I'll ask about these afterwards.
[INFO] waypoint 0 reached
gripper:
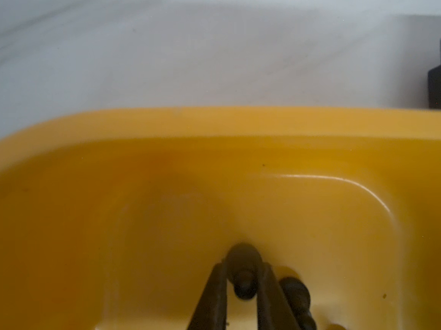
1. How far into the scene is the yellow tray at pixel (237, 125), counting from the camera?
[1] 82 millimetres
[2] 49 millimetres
2
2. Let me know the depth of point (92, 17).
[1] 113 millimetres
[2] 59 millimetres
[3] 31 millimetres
1
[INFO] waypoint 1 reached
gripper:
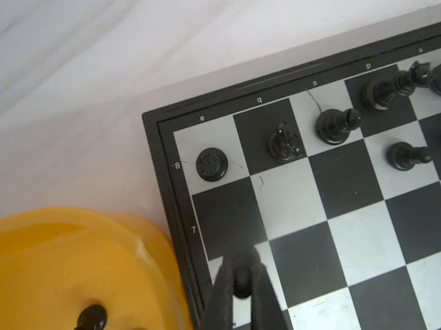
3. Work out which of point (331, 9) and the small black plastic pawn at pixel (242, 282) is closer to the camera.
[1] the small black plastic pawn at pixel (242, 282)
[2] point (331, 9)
1
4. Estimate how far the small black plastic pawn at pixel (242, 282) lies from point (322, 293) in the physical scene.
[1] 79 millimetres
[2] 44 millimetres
1
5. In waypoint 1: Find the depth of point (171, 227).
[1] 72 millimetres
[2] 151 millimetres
2
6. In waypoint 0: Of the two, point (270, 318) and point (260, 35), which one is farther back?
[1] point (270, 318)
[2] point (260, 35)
2
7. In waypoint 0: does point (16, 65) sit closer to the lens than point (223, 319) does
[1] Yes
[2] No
2
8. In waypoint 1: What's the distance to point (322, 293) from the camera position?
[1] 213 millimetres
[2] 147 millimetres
2
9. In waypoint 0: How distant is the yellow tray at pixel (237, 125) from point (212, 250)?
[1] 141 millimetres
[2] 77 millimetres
2
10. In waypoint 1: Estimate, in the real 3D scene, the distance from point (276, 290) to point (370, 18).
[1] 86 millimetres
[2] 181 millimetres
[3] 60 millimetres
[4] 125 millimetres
2
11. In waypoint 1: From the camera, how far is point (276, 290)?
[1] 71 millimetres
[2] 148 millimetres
2
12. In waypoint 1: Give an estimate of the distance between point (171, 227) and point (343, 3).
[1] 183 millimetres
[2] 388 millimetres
1
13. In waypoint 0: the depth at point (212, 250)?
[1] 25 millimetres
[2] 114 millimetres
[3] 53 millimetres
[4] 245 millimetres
2
